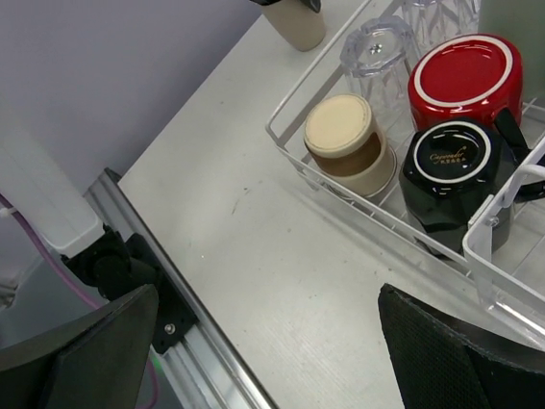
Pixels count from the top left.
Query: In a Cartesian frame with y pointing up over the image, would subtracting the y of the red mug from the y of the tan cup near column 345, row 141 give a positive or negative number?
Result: negative
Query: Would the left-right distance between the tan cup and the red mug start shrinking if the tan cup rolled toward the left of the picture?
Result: no
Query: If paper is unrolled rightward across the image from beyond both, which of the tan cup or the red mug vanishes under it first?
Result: the tan cup
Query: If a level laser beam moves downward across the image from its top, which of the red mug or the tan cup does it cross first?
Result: the red mug
